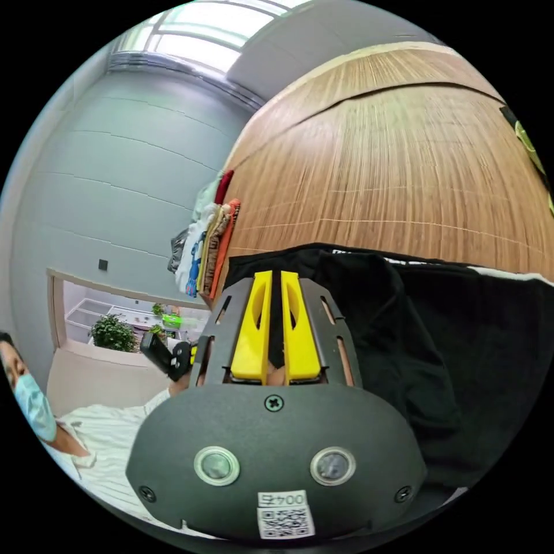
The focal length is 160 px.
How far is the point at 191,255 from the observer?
610 mm

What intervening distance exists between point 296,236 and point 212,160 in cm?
194.5

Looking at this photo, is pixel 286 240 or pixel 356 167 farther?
pixel 286 240

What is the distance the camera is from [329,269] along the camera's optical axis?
0.765 feet

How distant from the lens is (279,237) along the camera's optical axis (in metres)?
0.37

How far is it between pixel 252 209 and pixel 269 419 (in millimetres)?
564

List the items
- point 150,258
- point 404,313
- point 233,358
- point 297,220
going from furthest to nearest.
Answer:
point 150,258, point 297,220, point 404,313, point 233,358

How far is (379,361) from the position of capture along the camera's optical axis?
15.7cm

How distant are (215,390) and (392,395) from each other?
194 mm

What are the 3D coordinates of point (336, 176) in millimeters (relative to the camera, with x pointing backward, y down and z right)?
(-274, -213, 117)

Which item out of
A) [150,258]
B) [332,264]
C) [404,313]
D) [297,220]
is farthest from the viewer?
[150,258]

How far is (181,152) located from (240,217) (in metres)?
1.65

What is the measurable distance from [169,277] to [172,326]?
107.68 inches

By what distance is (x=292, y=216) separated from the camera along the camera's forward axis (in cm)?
35.2

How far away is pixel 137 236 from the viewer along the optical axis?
122.6 cm

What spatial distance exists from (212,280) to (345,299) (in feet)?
1.69

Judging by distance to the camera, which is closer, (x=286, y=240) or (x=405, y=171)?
(x=405, y=171)

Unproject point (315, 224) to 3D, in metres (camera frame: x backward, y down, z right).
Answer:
(-0.296, -0.110, 0.072)

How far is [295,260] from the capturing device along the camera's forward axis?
297mm

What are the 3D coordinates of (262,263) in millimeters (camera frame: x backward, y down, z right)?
(-375, -43, -39)

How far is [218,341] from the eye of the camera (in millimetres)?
69

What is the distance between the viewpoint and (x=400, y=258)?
0.17m

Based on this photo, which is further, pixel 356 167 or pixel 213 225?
pixel 213 225
